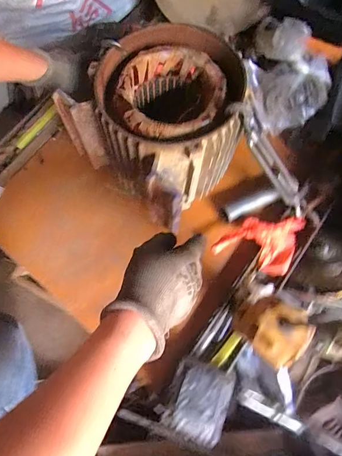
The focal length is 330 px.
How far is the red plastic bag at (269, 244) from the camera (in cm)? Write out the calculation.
Endpoints: (212, 246), (296, 246)
Physical size ≈ 15.1 cm
Apparent size = 296 - 212 = 84 px
Depth = focal length · physical size / apparent size = 330 · 15.1 / 84 = 59.3 cm
